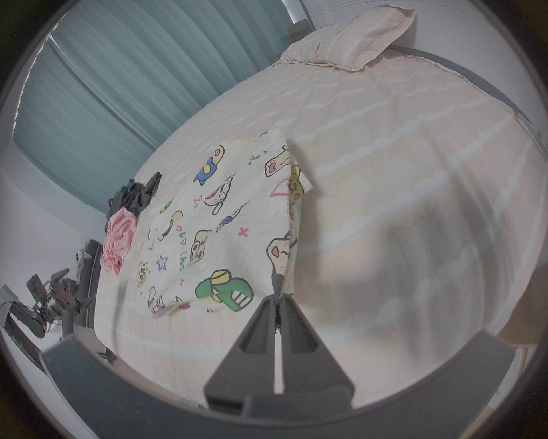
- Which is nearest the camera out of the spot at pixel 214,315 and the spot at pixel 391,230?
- the spot at pixel 391,230
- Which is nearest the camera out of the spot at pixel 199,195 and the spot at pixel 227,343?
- the spot at pixel 227,343
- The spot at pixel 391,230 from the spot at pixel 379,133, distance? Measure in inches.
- approx. 5.2 inches
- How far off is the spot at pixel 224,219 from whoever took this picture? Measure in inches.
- approx. 5.2 inches
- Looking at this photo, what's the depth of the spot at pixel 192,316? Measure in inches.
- approx. 5.9 inches
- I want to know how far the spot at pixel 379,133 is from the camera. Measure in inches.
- approx. 5.8 inches
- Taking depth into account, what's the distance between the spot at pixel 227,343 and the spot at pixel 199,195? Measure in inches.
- approx. 6.9 inches
